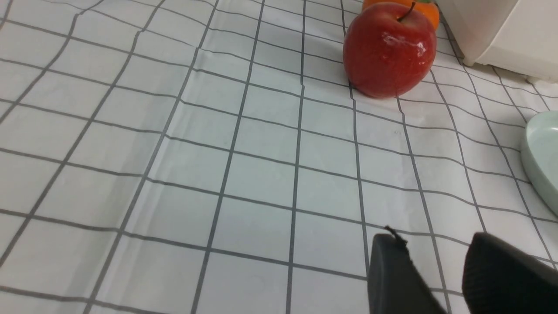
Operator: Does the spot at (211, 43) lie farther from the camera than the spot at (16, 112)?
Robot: yes
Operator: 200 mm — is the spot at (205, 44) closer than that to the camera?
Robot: no
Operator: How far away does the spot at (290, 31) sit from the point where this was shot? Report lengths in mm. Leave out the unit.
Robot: 408
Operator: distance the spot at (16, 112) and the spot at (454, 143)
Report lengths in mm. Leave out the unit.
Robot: 331
